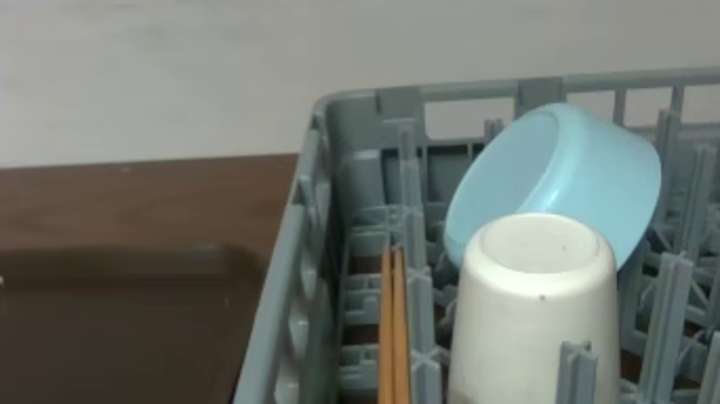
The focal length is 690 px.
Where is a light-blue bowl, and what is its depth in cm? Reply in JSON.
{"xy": [567, 165], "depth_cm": 30.4}
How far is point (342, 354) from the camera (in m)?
0.355
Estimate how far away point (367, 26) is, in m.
0.564
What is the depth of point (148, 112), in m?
0.609
